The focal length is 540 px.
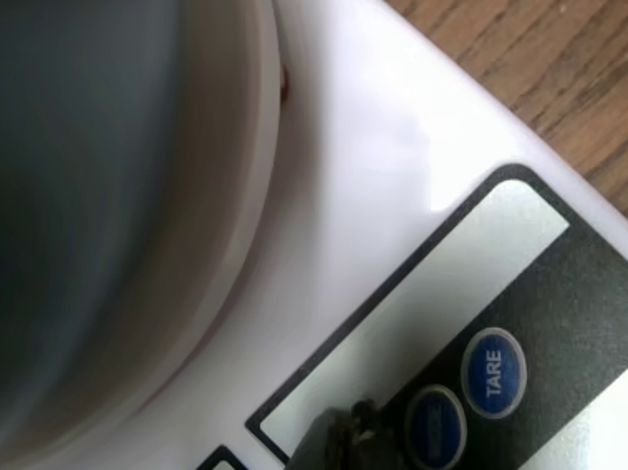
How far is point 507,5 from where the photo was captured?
11.3 centimetres

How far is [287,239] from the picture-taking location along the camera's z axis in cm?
9.8

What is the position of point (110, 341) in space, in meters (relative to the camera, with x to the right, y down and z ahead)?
(-0.036, 0.019, 0.097)

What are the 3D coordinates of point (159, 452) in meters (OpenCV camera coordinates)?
(-0.029, 0.041, 0.102)

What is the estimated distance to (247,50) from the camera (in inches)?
3.74

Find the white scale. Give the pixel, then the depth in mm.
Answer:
[368,171], 95 mm

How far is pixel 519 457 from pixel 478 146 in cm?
5.4

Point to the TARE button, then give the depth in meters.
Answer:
(494, 374), 0.089 meters

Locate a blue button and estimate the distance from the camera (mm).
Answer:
(434, 429), 91 mm

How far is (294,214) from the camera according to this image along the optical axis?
3.87 inches

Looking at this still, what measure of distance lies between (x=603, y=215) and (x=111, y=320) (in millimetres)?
86

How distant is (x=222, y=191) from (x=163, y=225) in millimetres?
12

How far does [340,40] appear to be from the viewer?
98 millimetres

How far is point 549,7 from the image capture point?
0.363 ft

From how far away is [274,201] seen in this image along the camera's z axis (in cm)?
9.9

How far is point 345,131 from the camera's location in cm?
9.7
